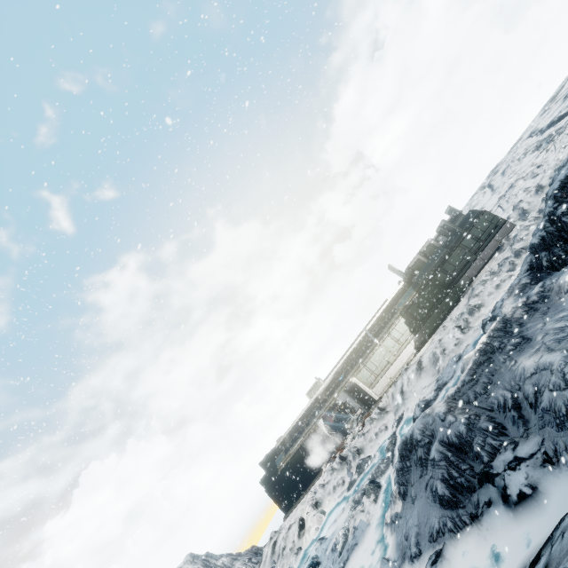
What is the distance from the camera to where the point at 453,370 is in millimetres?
16359

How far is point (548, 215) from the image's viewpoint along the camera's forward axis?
12711mm

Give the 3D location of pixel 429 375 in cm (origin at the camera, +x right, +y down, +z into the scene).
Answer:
(985, 620, 1916)

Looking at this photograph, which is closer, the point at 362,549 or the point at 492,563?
the point at 492,563

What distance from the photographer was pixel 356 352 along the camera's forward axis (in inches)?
1108

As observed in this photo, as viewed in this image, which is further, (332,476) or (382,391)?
(382,391)

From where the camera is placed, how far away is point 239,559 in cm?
2328

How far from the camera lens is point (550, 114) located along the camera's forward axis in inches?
1543

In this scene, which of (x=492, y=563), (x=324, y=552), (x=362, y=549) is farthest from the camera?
(x=324, y=552)

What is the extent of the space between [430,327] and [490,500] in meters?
18.6

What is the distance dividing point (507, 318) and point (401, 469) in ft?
23.2

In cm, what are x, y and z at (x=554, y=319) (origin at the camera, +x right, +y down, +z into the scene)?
(869, 113, 913)

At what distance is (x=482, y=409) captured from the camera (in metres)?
8.95

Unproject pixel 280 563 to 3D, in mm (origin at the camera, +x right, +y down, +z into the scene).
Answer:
(-280, 19564, 19906)

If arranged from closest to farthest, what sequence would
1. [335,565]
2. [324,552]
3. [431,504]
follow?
[431,504], [335,565], [324,552]

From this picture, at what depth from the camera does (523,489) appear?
648 cm

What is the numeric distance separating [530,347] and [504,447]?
3295mm

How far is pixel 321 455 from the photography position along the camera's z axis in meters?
26.0

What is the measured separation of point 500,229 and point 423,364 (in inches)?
514

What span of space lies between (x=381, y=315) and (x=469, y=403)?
62.2 ft

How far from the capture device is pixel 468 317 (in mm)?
19359

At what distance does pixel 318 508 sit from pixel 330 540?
228 inches

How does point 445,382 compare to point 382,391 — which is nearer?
point 445,382
